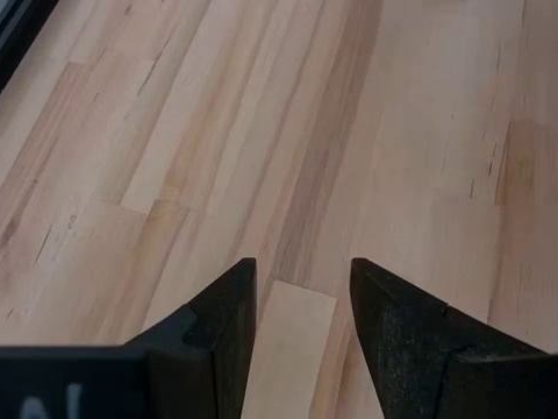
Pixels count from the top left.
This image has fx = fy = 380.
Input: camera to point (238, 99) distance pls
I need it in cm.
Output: Measured from the camera, point (238, 99) is 29.4 cm away.
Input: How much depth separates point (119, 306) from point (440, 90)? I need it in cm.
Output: Seen from the camera, point (440, 90) lies further off than point (119, 306) by about 5.1 cm.
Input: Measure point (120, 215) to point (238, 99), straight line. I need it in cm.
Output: In the real scene, point (120, 215) and point (238, 99) are separated by 12.4 cm, point to point.
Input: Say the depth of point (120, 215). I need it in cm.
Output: The camera is separated from point (120, 215) by 26.3 cm.
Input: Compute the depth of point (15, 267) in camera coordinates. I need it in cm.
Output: From the viewpoint of this photo, point (15, 267) is 25.2 cm away.
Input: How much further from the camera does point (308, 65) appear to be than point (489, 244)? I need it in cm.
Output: Seen from the camera, point (308, 65) lies further off than point (489, 244) by about 5.3 cm.
